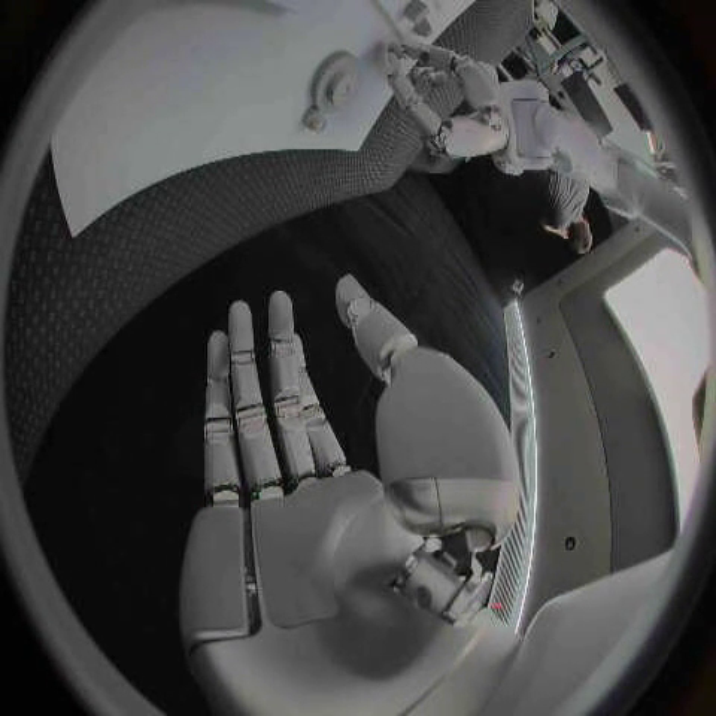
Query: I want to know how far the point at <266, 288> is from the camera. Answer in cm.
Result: About 26.1 cm
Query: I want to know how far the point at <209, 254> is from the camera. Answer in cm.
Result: About 19.9 cm
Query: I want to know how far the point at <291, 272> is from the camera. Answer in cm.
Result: About 29.7 cm
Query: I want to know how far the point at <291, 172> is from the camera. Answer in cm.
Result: About 21.4 cm
